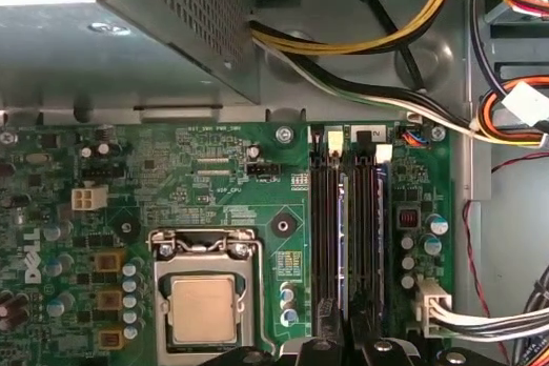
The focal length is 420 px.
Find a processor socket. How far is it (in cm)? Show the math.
Pixel: (203, 306)
Opposite edges: (202, 275), (202, 343)
Size in pixels = 343 - 275 = 68 px
Real size: about 3.3 cm
Distance = focal length * real size / size in pixels = 420 * 3.3 / 68 = 20.4 cm
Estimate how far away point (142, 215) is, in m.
0.199
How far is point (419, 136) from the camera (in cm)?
19.7
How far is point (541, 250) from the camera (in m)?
0.215
